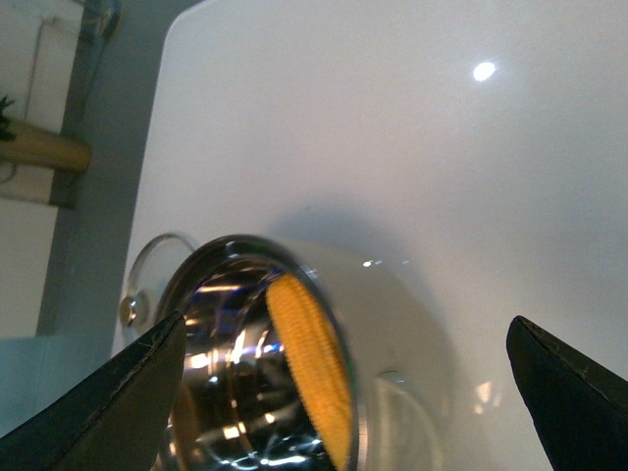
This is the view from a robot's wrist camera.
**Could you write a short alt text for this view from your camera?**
A yellow-orange corn cob rests inside a shiny metal pot on a white table, seen between two dark gripper fingers.

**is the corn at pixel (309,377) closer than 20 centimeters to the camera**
No.

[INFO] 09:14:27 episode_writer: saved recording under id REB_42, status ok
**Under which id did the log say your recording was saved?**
The recording was saved under the id REB_42.

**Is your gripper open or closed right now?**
The gripper is open, with its two dark fingers spread apart.

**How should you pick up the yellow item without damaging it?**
Grip gently around its middle.

